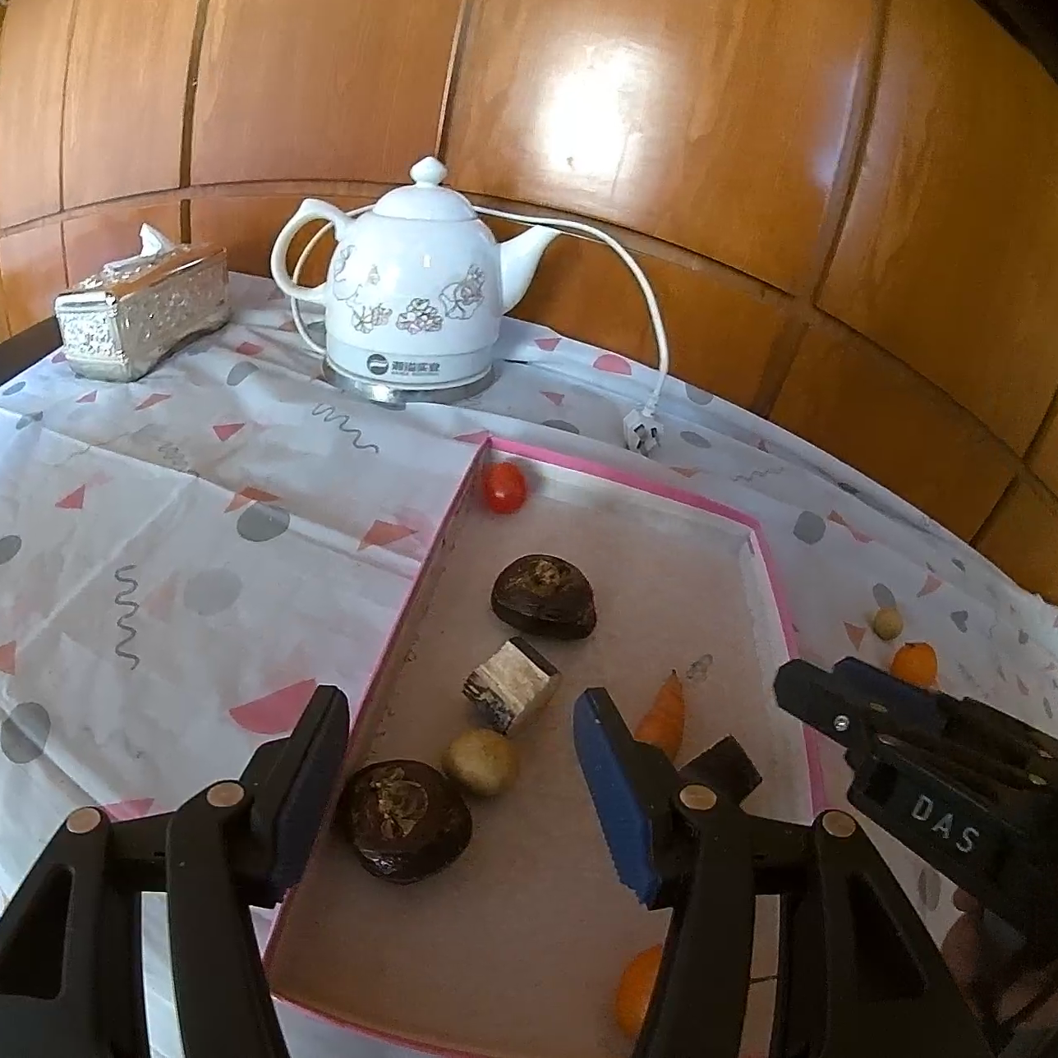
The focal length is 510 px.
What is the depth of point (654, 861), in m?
0.064
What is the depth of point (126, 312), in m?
0.338
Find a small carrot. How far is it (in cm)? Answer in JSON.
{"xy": [661, 726], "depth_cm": 18.4}
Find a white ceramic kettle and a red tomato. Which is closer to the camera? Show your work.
White ceramic kettle: at (420, 284), depth ≈ 31.9 cm
Red tomato: at (506, 485), depth ≈ 27.4 cm
Comparison: 27.4 < 31.9
Closer: red tomato
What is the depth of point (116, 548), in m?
0.235
